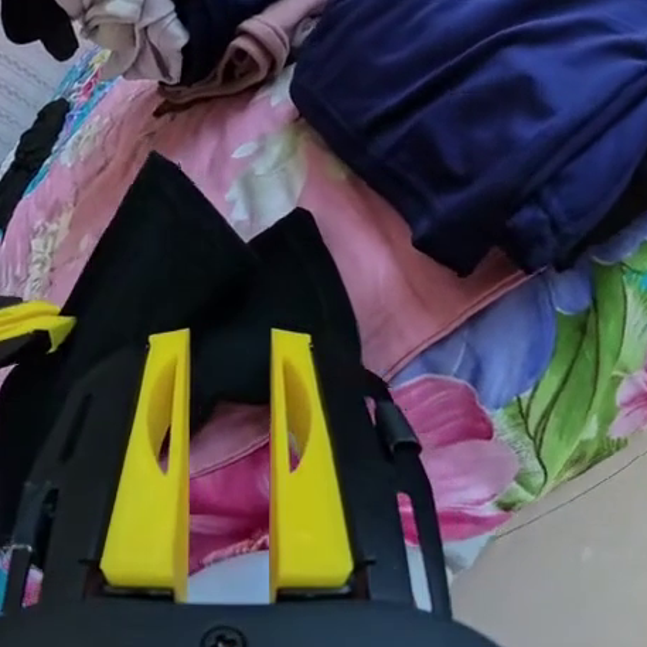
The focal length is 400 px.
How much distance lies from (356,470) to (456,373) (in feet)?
0.485

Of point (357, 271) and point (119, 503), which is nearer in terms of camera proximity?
point (119, 503)

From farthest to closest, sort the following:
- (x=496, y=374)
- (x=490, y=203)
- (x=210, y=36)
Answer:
(x=210, y=36)
(x=496, y=374)
(x=490, y=203)

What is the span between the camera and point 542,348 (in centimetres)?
19.5

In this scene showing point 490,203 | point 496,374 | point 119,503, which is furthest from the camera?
point 496,374

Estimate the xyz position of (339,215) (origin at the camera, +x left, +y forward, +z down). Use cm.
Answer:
(-1.2, 26.3, -7.1)

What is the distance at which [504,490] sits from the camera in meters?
0.201

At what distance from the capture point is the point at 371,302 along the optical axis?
231 millimetres

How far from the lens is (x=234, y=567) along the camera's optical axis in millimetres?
243

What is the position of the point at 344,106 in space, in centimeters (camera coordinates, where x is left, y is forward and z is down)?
(-1.9, 23.5, -13.7)

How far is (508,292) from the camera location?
20.1 cm

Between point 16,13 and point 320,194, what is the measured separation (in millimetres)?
380

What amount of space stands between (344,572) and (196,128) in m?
0.493

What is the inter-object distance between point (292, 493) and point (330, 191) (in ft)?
0.780

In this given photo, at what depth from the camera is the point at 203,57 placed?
346 millimetres

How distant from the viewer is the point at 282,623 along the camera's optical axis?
4.5cm

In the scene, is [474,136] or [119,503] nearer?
[119,503]

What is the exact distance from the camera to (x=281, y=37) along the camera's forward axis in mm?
327

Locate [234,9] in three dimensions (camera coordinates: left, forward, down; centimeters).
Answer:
(6.6, 30.1, -29.7)

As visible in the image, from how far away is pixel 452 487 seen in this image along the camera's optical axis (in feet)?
0.698

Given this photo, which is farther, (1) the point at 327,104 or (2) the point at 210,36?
(2) the point at 210,36

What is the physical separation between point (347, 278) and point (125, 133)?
55.4 cm

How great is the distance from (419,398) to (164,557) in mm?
181
